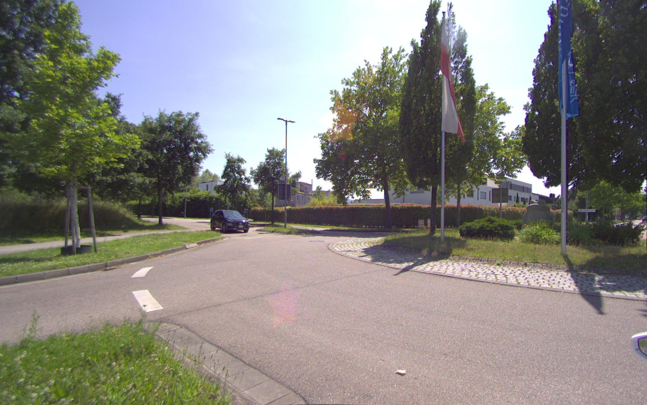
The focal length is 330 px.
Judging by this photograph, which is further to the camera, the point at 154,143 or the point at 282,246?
the point at 154,143

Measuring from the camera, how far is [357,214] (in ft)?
126

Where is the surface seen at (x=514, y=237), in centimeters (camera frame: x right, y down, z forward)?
(664, 111, 1172)

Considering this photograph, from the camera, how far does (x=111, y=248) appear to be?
1072cm

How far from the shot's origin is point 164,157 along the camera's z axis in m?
26.6

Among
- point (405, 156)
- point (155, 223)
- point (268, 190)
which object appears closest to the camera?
point (405, 156)

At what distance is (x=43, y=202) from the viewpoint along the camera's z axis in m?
21.6

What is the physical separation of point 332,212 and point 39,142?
33.0 meters

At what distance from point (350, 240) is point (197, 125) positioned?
2087 centimetres

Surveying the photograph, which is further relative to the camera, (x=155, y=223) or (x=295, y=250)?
(x=155, y=223)

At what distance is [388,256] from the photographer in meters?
9.37

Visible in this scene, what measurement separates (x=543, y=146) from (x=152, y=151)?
25.8 m

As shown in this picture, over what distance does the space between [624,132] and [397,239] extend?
6878mm

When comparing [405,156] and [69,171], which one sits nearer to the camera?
[69,171]

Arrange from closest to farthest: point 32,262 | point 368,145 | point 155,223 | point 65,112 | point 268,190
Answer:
point 32,262 → point 65,112 → point 368,145 → point 155,223 → point 268,190

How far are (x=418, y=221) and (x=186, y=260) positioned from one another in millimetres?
30643

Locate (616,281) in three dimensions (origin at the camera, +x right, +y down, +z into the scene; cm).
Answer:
(556, 141, 635)

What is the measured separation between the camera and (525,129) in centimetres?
1647

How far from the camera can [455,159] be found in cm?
1322

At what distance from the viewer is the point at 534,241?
32.1 feet

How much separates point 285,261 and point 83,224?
1966 cm

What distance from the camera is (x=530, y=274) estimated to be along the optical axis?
6913 millimetres

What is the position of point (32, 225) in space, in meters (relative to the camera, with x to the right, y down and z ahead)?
(-17.11, 1.18, 19.35)
